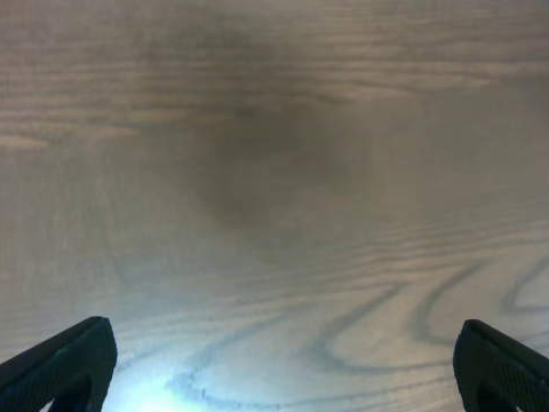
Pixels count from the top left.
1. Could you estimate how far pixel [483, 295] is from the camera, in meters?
0.348
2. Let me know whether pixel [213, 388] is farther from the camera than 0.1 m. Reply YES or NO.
YES.
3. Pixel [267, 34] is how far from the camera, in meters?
0.363
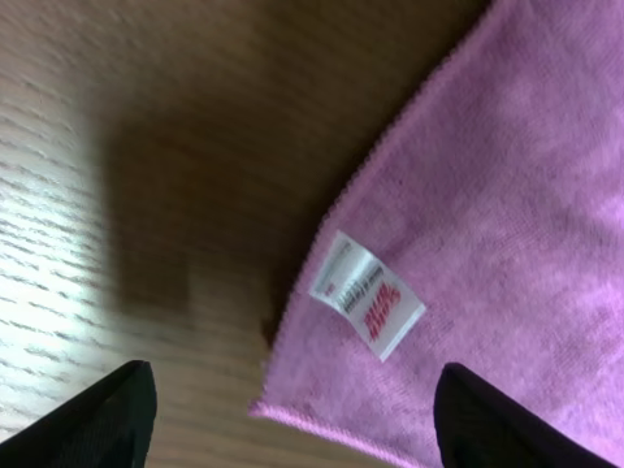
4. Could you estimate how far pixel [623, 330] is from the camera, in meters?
0.180
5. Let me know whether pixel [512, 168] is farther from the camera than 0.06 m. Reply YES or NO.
YES.
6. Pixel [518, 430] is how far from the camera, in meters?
0.065
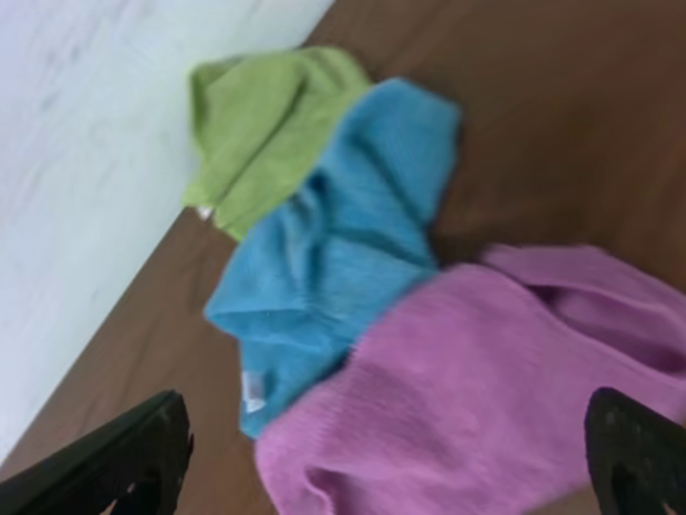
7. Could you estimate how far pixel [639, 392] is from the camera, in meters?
0.172
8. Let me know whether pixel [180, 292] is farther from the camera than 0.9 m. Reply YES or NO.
NO.
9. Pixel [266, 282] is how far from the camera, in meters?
0.290
